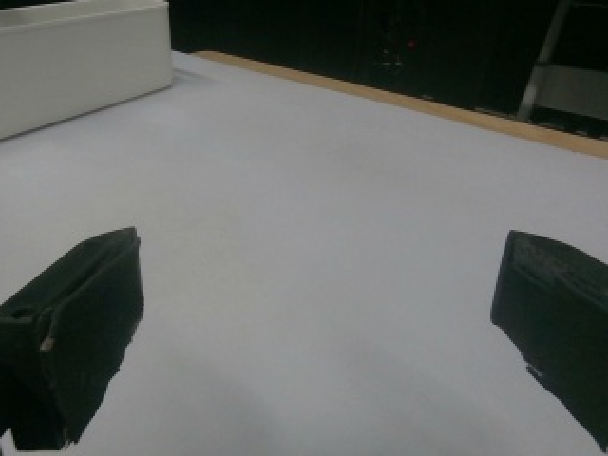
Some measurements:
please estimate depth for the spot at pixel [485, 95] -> Roughly 5.7 feet.
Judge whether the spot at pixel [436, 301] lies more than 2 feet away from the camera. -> No.
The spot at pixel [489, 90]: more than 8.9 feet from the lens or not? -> No.
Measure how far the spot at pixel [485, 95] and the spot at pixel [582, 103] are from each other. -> Roughly 1.1 feet.
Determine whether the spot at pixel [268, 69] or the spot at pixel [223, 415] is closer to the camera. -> The spot at pixel [223, 415].
